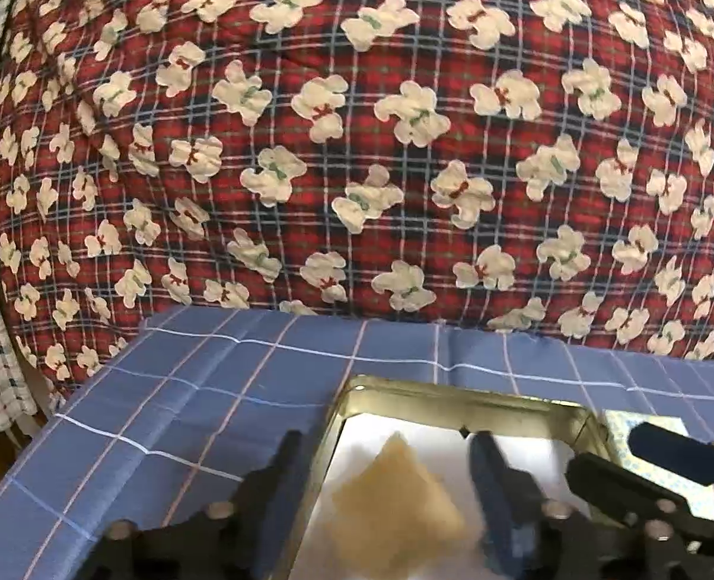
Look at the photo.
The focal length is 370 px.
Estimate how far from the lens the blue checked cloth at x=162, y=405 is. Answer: about 29.2 cm
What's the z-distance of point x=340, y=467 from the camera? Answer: about 23.2 cm
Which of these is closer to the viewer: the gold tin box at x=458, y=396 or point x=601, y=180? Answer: the gold tin box at x=458, y=396
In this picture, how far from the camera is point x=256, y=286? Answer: about 48.2 cm
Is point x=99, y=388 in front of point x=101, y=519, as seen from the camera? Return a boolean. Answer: false
